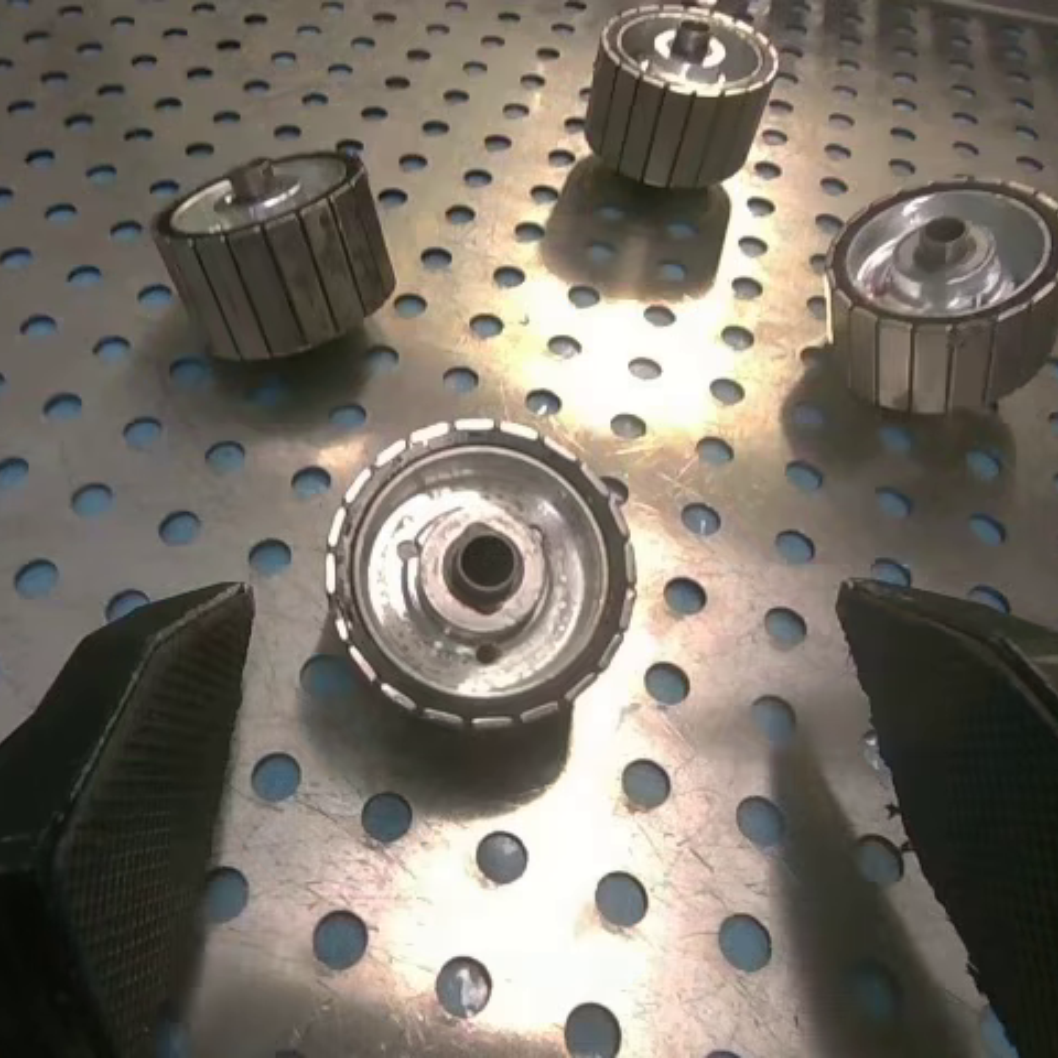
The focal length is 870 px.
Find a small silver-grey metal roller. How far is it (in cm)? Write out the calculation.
Pixel: (684, 76)
Opposite edges: (595, 69), (756, 123)
Size in pixels = sqrt((756 - 595)^2 + (123 - 69)^2) = 170 px
Actual size ≈ 3.5 cm
Distance = focal length * actual size / size in pixels = 870 * 3.5 / 170 = 17.9 cm
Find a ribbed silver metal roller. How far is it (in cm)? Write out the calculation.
Pixel: (272, 252)
Opposite edges: (183, 298), (375, 213)
Size in pixels = sqrt((375 - 183)^2 + (298 - 213)^2) = 210 px
Actual size ≈ 3.4 cm
Distance = focal length * actual size / size in pixels = 870 * 3.4 / 210 = 14.1 cm
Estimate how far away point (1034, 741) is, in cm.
7.0
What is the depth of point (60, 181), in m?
0.186
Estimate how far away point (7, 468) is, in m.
0.141
